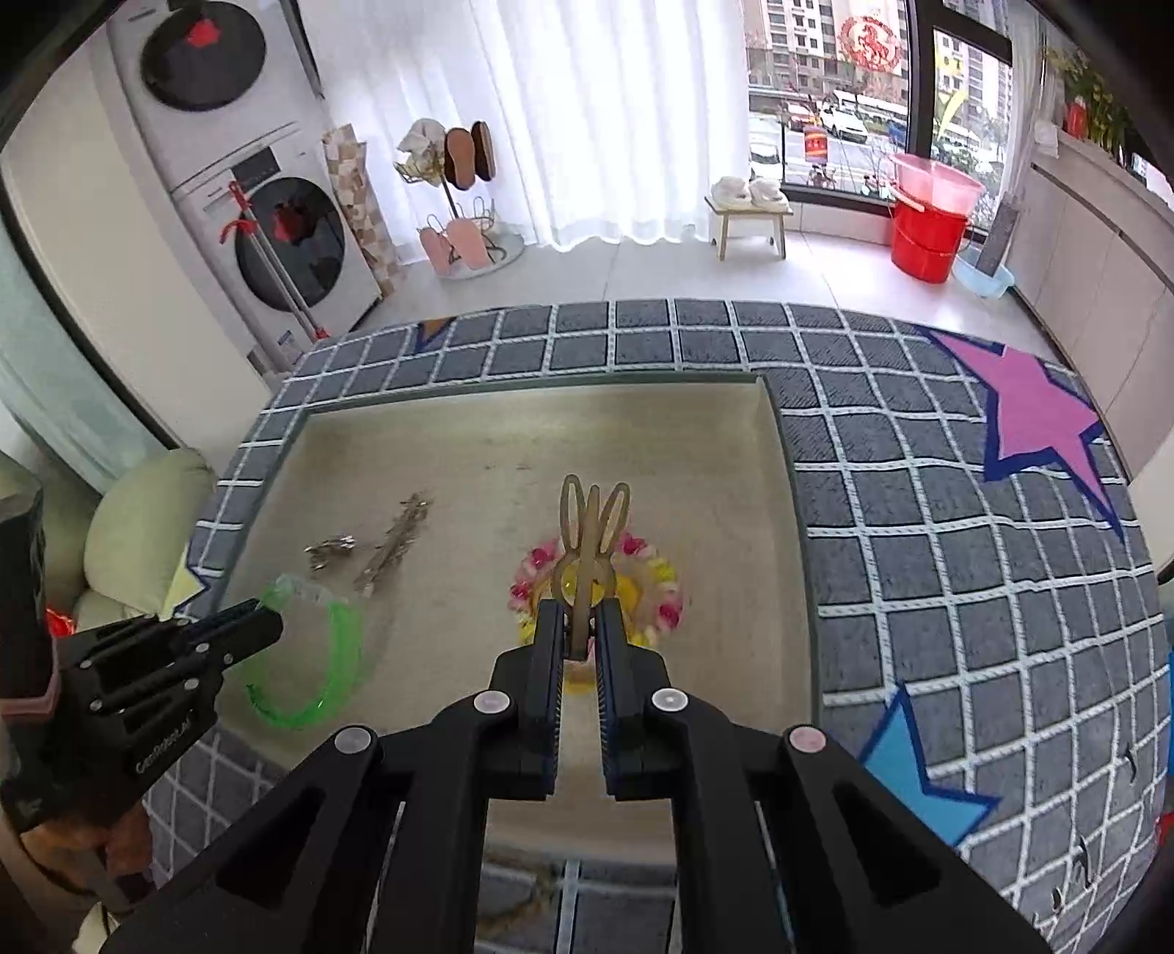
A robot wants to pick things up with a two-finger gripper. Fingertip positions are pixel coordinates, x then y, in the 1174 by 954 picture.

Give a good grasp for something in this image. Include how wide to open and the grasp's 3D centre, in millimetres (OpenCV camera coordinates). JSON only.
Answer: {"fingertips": [[332, 532], [336, 574]], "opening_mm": 29, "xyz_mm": [-135, 29, 227]}

